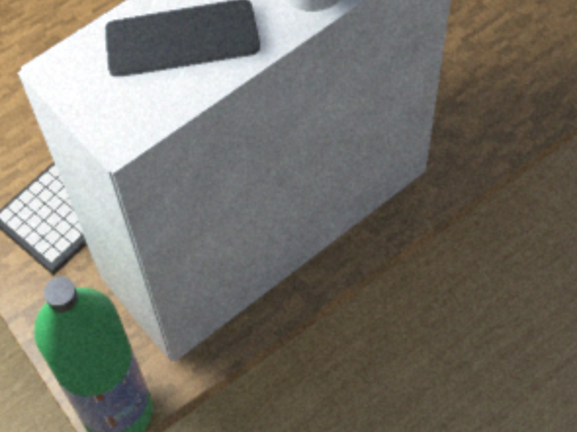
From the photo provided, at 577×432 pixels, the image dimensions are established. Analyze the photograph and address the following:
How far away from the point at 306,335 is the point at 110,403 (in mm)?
870

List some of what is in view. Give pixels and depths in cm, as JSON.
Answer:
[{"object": "phone", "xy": [180, 38], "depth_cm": 91.6}]

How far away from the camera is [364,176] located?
121.9cm

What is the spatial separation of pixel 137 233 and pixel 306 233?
1.039 feet

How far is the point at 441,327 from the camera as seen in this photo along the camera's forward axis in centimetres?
189.4

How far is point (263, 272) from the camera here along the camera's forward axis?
120.6 centimetres

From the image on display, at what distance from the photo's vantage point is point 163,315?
1.101m

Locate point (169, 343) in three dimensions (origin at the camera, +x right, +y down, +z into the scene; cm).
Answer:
(-14.0, 15.0, 116.0)

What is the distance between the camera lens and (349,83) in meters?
1.032

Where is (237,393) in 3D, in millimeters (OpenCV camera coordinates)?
(-95, 328, 1833)

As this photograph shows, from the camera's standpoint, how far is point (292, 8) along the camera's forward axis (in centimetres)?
94.0

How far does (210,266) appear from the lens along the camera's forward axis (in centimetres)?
109.9

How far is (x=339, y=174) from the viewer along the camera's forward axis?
45.92 inches
